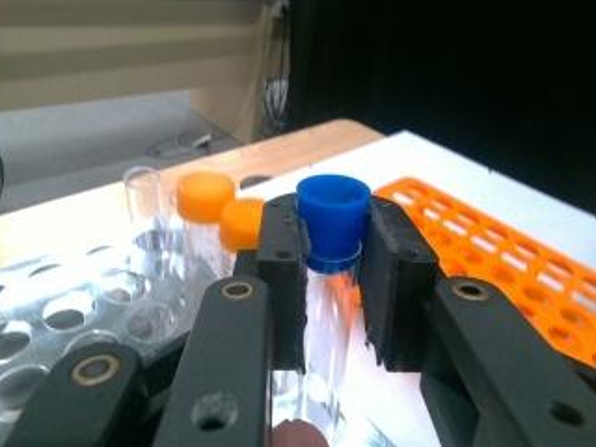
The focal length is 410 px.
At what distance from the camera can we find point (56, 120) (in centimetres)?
189.0

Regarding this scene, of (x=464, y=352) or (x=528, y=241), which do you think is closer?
(x=464, y=352)

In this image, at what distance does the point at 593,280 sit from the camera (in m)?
0.268

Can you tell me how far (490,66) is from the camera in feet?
3.359

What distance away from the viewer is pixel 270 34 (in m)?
1.634

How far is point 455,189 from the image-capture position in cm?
44.6

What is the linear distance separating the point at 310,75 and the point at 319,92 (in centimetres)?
6.5

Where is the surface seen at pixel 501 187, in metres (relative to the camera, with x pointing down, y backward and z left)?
(-0.041, -0.465, -0.232)

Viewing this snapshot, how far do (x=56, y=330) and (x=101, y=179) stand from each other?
1.579m

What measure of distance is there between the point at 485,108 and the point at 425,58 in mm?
228

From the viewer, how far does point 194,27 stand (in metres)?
1.451

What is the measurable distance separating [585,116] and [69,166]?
5.571ft

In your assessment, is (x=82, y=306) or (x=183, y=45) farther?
(x=183, y=45)

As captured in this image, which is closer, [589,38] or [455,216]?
[455,216]

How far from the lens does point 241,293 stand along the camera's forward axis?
75 mm

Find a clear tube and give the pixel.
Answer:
(334, 224)

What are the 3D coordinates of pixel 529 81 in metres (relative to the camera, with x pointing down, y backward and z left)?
(-0.337, -0.965, -0.548)

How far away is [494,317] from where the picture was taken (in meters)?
0.067
